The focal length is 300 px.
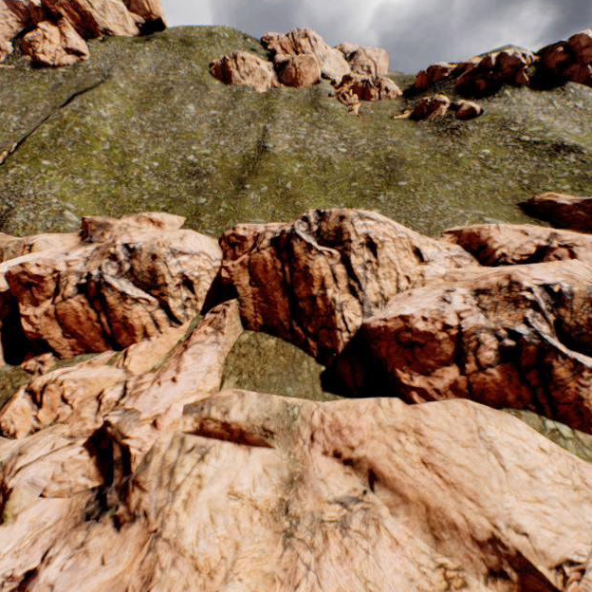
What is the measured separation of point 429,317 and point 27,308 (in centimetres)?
3110

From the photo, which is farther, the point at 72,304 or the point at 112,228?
the point at 112,228

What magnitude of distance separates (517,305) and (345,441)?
42.1 feet

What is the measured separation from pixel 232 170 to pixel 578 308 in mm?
43781

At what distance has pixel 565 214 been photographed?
30.6m

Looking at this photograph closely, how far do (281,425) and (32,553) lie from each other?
1285 centimetres

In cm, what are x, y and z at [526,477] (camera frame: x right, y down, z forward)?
(1044, 823, 1371)

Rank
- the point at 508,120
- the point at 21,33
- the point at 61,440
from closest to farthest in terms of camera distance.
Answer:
the point at 61,440, the point at 508,120, the point at 21,33

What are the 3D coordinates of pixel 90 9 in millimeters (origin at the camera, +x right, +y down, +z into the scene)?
(-47737, -66531, 70819)

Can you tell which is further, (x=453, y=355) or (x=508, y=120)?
(x=508, y=120)

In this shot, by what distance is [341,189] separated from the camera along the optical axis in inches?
1620

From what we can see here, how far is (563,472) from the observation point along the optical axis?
46.0 ft

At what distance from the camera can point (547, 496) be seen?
13.1 meters

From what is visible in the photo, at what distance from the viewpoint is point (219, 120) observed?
2258 inches

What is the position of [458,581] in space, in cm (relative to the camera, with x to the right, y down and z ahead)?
(632, 1107, 1176)

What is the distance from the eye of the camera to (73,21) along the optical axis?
7072 cm

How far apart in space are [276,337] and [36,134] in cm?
5443

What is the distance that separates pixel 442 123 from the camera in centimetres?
4992

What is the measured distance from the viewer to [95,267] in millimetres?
25165

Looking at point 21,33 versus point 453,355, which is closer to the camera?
point 453,355

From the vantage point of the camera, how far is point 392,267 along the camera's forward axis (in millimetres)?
24575

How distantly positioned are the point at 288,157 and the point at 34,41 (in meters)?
71.7

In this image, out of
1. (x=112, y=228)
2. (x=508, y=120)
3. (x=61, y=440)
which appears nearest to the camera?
(x=61, y=440)
